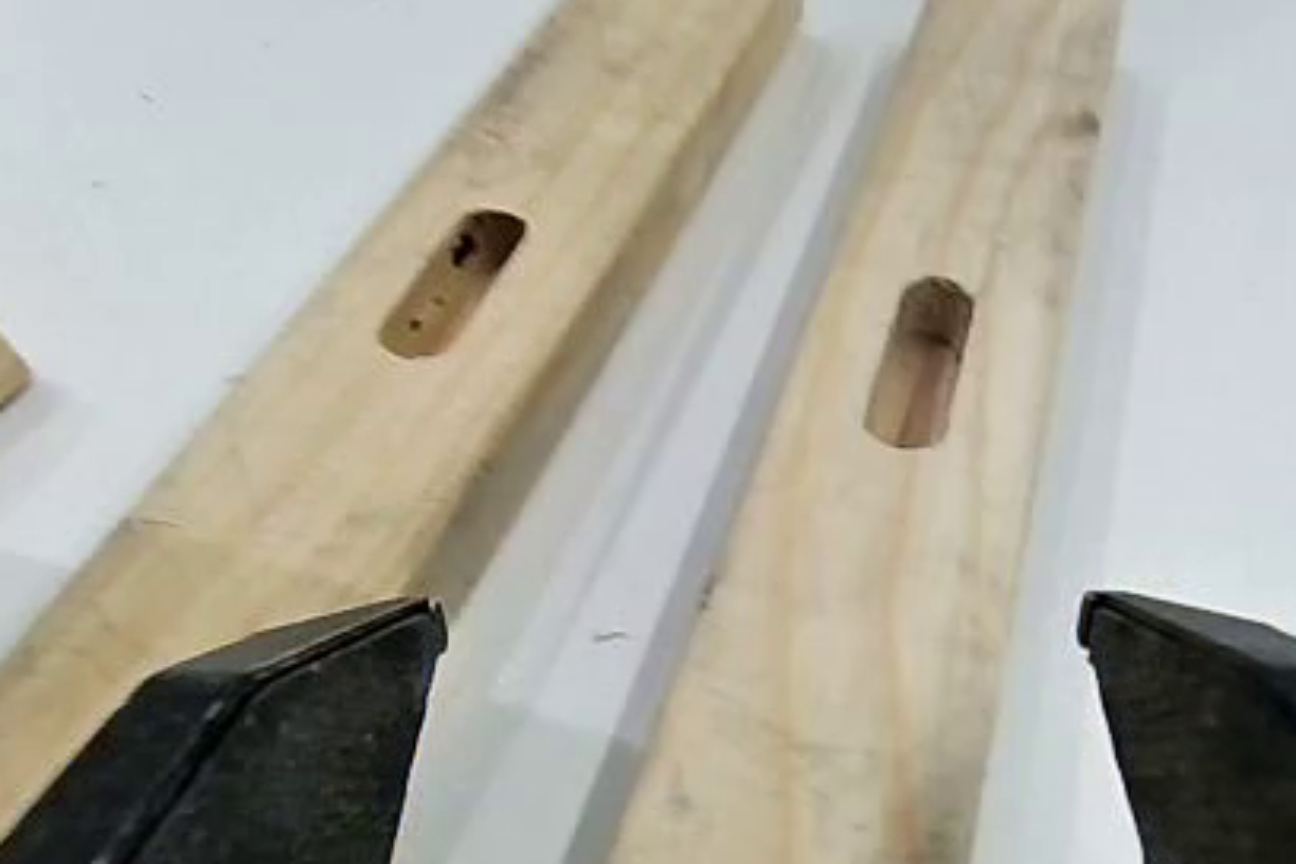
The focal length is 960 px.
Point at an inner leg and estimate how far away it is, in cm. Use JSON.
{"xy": [398, 414], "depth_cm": 12.4}
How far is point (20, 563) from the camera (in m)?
0.136
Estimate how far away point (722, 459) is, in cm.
15.0
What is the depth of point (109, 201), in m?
0.171
